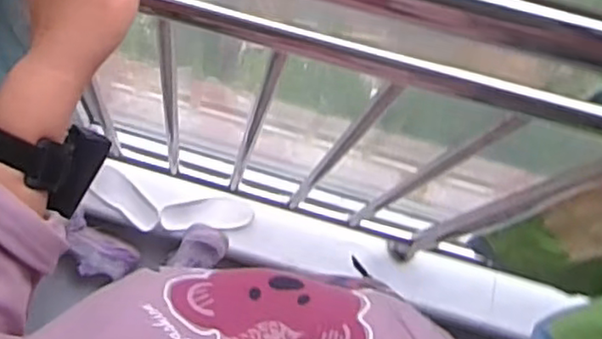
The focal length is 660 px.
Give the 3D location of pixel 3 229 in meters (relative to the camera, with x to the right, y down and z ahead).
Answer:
(-0.195, 0.040, 0.416)

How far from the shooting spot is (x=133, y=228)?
147.9 centimetres

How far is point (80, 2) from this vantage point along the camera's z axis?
17.07 inches

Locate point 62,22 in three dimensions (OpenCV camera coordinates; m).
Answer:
(-0.167, -0.102, 0.435)

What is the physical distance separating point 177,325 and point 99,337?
38 mm

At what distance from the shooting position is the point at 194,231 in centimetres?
142.5

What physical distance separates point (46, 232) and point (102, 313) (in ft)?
0.438

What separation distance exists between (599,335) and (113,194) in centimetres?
102.4

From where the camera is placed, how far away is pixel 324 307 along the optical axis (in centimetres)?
34.4

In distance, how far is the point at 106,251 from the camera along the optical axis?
1.457m

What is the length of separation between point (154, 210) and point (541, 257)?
85.5cm

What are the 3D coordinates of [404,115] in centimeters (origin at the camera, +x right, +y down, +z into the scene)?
(20.3, -11.3, 138.6)

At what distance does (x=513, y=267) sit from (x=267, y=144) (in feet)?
2.663

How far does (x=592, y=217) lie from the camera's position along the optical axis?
30.32 inches

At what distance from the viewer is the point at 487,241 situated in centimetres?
91.7

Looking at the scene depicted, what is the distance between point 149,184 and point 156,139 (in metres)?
0.157

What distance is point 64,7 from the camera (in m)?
0.434

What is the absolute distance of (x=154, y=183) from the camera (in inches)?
57.80
